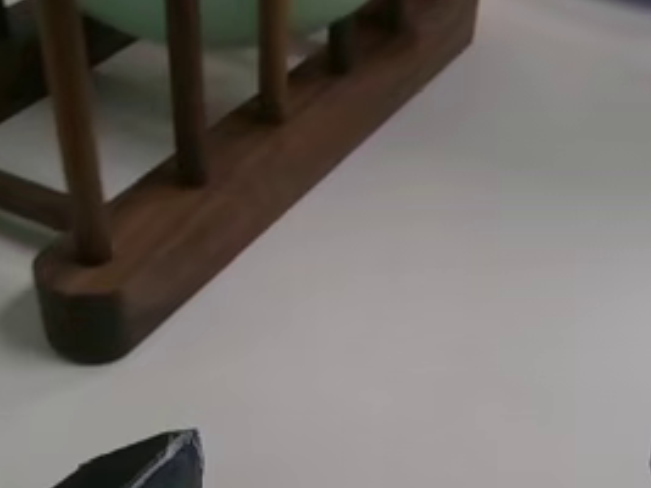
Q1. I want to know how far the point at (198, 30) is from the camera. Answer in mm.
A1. 226 millimeters

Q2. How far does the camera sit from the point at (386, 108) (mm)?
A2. 323 millimeters

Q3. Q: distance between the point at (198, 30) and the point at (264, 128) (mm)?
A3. 54 millimeters

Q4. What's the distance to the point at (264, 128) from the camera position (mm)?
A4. 276 millimeters

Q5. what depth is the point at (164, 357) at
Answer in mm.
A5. 231 millimeters

